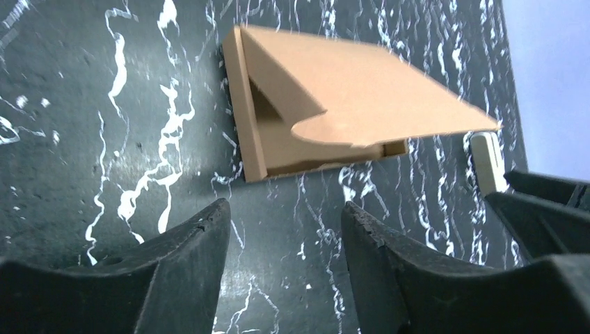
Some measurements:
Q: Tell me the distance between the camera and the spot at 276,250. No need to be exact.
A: I'd estimate 280 millimeters.
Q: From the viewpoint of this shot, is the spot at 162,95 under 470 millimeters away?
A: Yep
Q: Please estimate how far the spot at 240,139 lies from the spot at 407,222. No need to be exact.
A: Around 250 millimeters, point to point.
